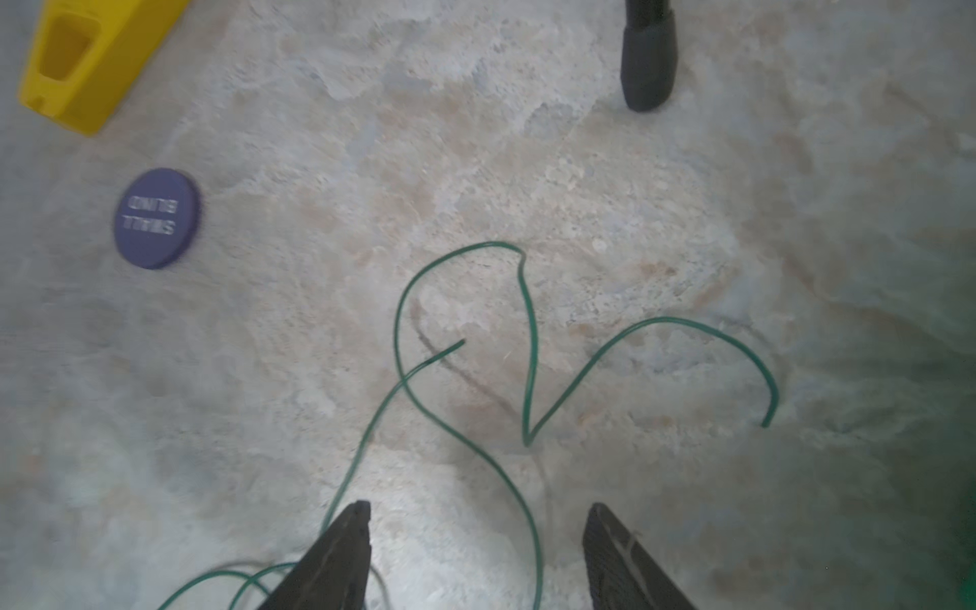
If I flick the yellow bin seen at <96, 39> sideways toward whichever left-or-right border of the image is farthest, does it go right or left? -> right
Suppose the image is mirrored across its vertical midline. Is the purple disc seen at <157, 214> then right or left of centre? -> right
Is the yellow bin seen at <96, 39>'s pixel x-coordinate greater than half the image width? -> no
